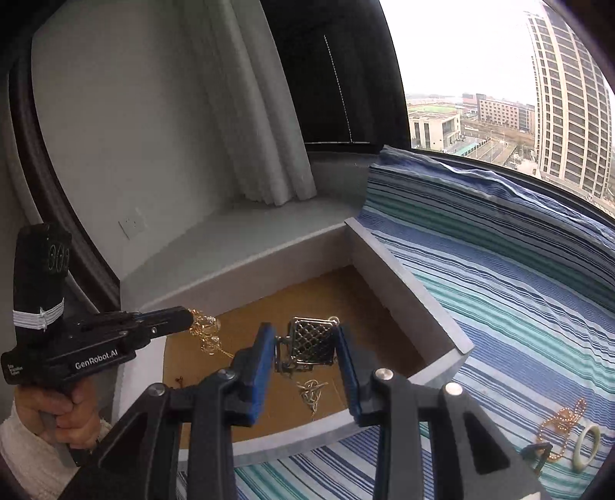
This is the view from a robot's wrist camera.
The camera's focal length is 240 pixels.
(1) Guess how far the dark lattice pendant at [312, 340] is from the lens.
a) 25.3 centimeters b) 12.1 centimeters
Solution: b
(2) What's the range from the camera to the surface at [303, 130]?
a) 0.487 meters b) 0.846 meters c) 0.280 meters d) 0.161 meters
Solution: b
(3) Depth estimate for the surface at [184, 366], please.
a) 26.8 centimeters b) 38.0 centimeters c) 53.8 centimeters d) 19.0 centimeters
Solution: b
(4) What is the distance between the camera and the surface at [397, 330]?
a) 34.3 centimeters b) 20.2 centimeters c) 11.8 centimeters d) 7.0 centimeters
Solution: a
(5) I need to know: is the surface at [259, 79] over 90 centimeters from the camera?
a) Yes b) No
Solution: b
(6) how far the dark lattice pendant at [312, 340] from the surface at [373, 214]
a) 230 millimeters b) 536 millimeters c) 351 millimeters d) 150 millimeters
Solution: b
